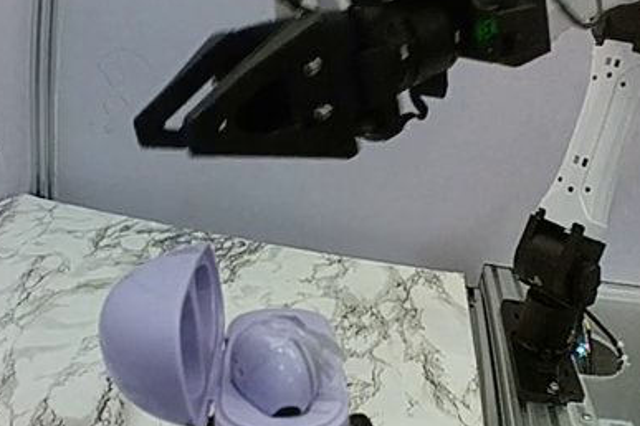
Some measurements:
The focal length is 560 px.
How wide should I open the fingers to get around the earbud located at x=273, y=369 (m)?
0.012 metres
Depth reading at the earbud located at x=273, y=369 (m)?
0.075 metres
